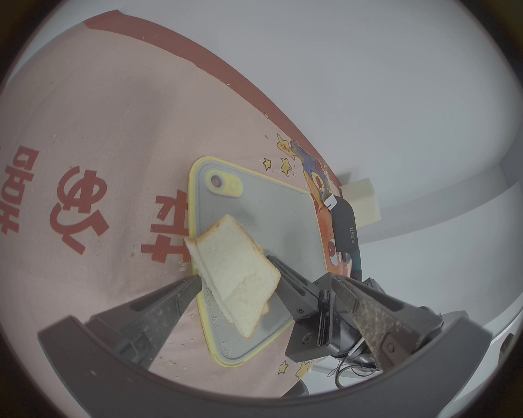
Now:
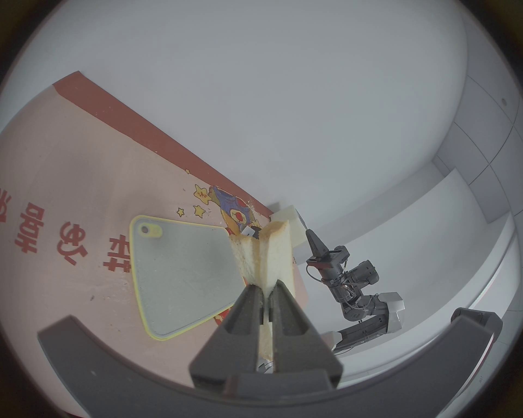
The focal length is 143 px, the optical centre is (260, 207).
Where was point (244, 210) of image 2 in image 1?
[321, 175]
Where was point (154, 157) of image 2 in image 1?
[225, 89]
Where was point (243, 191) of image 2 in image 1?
[319, 154]
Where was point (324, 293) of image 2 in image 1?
hidden
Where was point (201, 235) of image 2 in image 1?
[289, 200]
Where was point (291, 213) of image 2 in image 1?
[367, 187]
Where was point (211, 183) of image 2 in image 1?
[291, 136]
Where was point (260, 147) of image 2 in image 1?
[350, 100]
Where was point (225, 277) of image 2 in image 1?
[311, 260]
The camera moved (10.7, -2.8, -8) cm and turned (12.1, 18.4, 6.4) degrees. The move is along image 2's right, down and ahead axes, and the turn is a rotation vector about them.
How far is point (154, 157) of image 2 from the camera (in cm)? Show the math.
Match in image 1: (225, 89)
Lens distortion: too large to triangulate
Depth ~ 27.7 cm
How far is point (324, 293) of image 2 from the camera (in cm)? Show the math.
Match in image 1: hidden, so can't triangulate
Depth ~ 121.1 cm
